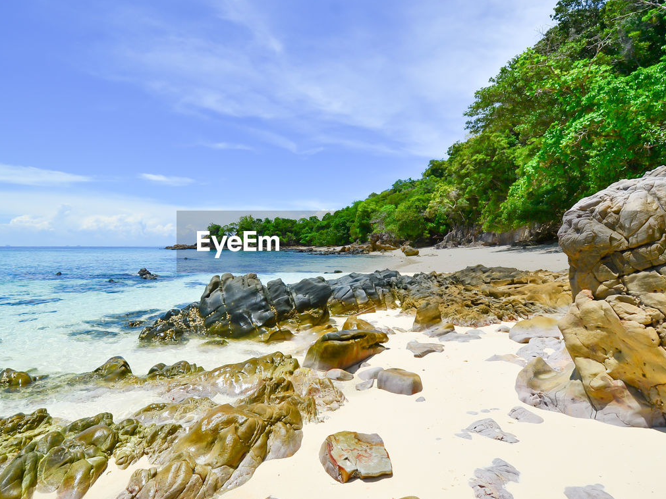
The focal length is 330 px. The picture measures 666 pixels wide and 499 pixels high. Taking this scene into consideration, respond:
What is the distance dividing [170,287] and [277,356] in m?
15.8

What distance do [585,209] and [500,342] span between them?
303 centimetres

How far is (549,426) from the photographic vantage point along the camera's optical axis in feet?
12.2

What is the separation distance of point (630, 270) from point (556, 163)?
520 inches

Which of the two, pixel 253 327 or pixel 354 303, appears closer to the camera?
pixel 253 327

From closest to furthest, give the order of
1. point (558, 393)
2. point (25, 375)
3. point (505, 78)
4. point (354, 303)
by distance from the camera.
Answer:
point (558, 393), point (25, 375), point (354, 303), point (505, 78)

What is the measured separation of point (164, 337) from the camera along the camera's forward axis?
8.57 meters

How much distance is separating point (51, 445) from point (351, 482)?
3.46m

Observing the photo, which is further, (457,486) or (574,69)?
(574,69)

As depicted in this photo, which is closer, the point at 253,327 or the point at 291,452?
the point at 291,452

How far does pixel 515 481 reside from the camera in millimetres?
2965

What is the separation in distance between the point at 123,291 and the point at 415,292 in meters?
15.3

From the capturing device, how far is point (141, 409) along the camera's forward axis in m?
4.49

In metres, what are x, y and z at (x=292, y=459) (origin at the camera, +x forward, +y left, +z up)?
(3.39, 0.44, -2.16)

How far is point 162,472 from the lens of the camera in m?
2.99

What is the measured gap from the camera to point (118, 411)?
15.6 feet

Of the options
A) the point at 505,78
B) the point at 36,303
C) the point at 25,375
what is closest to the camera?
the point at 25,375

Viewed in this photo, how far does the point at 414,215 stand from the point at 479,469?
142 feet

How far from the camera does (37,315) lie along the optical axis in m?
10.9

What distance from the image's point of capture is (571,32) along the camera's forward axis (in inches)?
969

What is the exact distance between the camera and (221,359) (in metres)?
7.26

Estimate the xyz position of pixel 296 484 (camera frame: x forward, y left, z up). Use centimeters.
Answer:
(303, 36, -216)

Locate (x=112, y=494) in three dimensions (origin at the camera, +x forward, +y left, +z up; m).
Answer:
(2.99, 2.13, -2.35)
